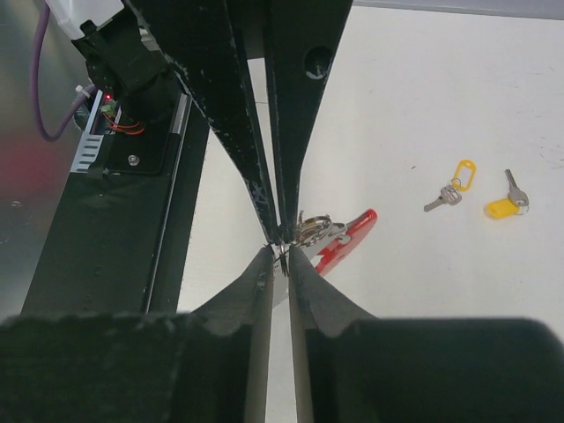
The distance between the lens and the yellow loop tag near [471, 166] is 0.447 meters.
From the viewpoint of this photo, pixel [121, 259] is 0.389 meters away.
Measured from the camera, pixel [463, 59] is 0.515 meters away.
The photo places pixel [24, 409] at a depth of 0.029 meters.
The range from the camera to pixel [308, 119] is 0.108 meters.
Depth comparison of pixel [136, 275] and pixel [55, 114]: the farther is pixel [55, 114].
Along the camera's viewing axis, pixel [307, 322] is 0.074 meters out.
